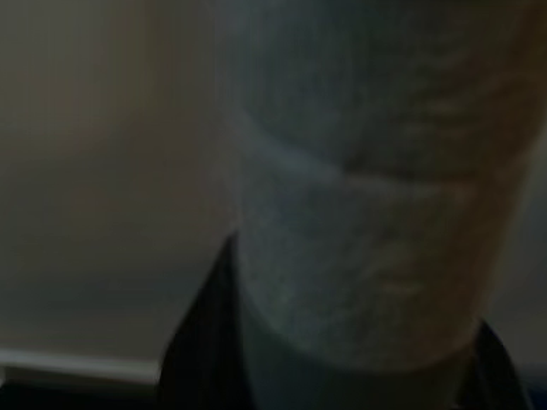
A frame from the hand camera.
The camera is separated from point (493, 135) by sixty-five millimetres.
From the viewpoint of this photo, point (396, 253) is sixty-one millimetres away.
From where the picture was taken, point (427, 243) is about sixty millimetres away.
